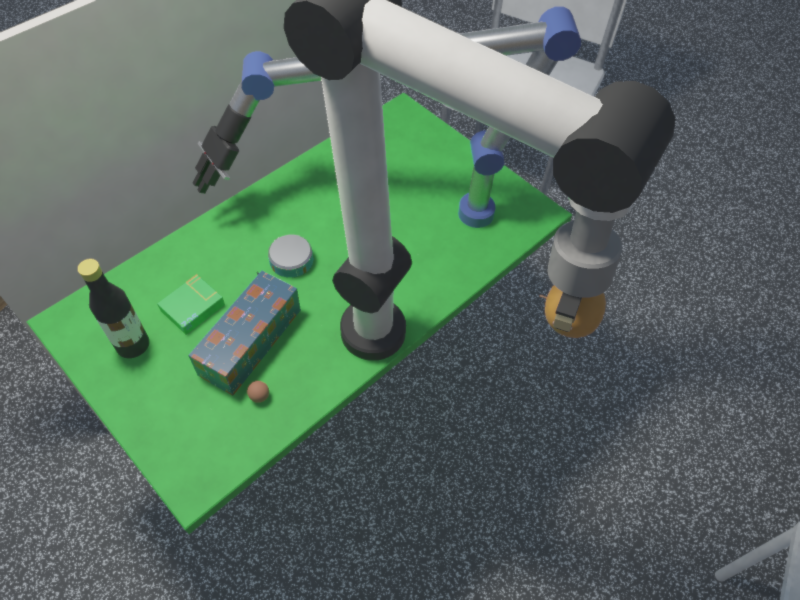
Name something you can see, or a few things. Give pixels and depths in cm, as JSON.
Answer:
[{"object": "can", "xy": [290, 256], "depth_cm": 132.1}]

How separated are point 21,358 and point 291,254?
1.324 meters

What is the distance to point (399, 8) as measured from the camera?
2.391 ft

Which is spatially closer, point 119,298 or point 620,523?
point 119,298

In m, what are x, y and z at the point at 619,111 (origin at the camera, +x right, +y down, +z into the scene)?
(0.210, -0.181, 0.665)

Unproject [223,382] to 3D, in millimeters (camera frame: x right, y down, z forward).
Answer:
(-296, 138, 1163)

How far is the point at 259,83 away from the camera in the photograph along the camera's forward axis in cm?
119.3

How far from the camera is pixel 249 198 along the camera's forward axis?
144.6 cm

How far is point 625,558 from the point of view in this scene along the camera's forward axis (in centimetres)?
188.6

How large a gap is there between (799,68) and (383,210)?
293.0cm

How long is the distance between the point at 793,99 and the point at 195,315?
9.267 ft

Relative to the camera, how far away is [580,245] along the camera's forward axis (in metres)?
0.791

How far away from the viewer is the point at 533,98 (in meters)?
0.683

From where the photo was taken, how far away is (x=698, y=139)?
9.242 ft

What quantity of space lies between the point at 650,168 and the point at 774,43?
3108mm

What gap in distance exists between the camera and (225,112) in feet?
4.056

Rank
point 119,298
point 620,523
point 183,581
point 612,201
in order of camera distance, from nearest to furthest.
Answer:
1. point 612,201
2. point 119,298
3. point 183,581
4. point 620,523

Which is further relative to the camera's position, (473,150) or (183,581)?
(183,581)
